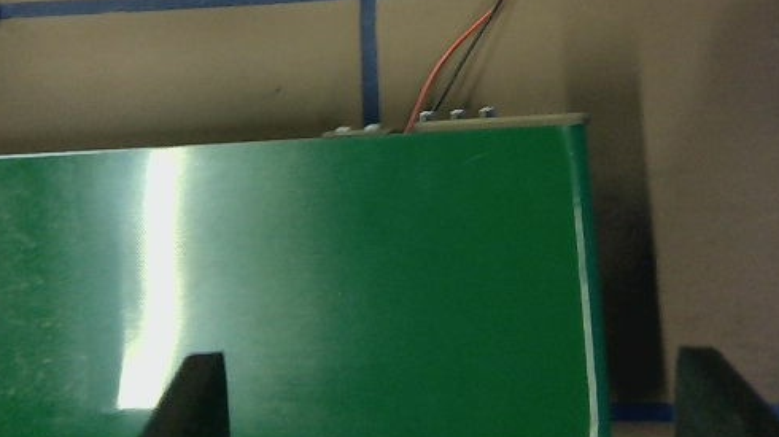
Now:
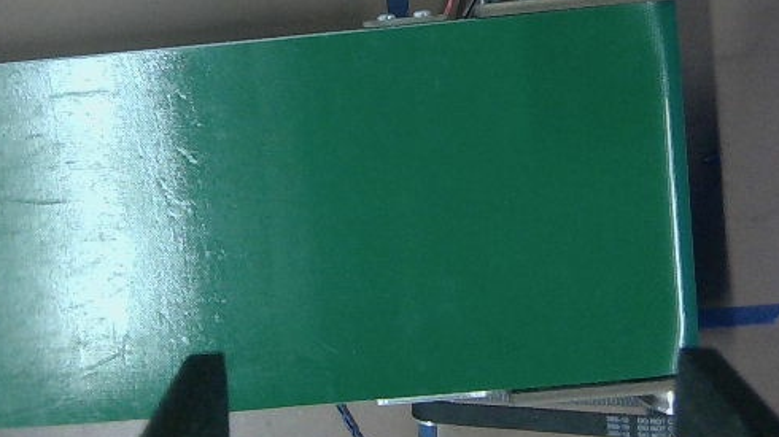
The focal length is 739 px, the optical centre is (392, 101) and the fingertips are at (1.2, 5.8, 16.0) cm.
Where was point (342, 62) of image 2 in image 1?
[305, 165]
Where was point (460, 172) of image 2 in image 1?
[402, 262]
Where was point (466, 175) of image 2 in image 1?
[407, 265]
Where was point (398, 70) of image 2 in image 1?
[351, 174]
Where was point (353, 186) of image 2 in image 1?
[313, 269]
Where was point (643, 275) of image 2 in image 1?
[558, 365]
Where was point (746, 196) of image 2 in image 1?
[680, 299]
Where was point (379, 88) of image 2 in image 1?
[335, 187]
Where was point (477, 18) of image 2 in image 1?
[416, 133]
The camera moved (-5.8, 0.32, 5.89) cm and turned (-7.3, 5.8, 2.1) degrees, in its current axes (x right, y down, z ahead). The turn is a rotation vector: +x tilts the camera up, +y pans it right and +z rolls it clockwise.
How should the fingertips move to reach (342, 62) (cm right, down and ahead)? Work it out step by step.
In image 1: (305, 165)
Lens distortion: small
With the camera's turn undone = (305, 165) rotated by (7.3, -5.8, -2.1) degrees = (229, 75)
Disparity in x = 229 - 342 = -113 px
Pixels from centre = 229 - 392 = -163 px
Depth = (focal length · move right - pixels from centre · move ahead) / disparity = (739 · (-5.8) - (-163) · 5.89) / (-113) = (-4286.2 - (-960.07)) / (-113) = -3326.13 / (-113) = 29.4 cm
Right of the camera = (x - centre x) · depth / focal length = (342 - 392) · 29.4 / 739 = -2.0 cm
Down from the camera = (y - centre y) · depth / focal length = (62 - 101) · 29.4 / 739 = -1.6 cm
From the fingertips = (right, down, depth) - fingertips = (-2.0, -1.6, 29.4) - (1.2, 5.8, 16.0) = (-3.2, -7.4, 13.4) cm
Would closing now pinch that exact spot? no
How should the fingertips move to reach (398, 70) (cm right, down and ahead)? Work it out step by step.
In image 1: (351, 174)
Lens distortion: small
With the camera's turn undone = (351, 174) rotated by (7.3, -5.8, -2.1) degrees = (277, 83)
Disparity in x = 277 - 398 = -121 px
Pixels from centre = 277 - 392 = -115 px
Depth = (focal length · move right - pixels from centre · move ahead) / disparity = (739 · (-5.8) - (-115) · 5.89) / (-121) = (-4286.2 - (-677.35)) / (-121) = -3608.85 / (-121) = 29.8 cm
Right of the camera = (x - centre x) · depth / focal length = (398 - 392) · 29.8 / 739 = 0.2 cm
Down from the camera = (y - centre y) · depth / focal length = (70 - 101) · 29.8 / 739 = -1.3 cm
From the fingertips = (right, down, depth) - fingertips = (0.2, -1.3, 29.8) - (1.2, 5.8, 16.0) = (-1.0, -7.1, 13.8) cm
Would closing now pinch that exact spot? no
